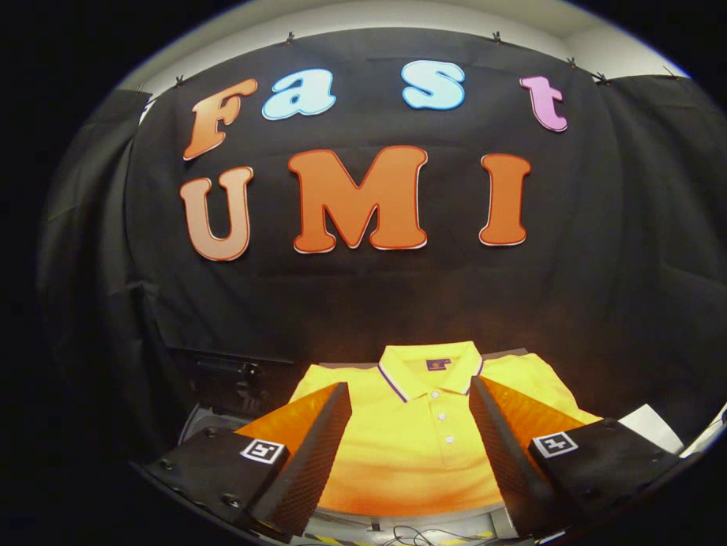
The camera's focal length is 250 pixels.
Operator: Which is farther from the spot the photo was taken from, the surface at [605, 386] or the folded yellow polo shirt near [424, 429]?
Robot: The surface at [605, 386] is further.
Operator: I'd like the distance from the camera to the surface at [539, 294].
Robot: 31.5 inches.
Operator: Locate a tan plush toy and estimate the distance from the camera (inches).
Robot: I don't see any tan plush toy in this image.
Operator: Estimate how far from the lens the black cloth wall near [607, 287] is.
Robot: 30.7 inches, roughly.
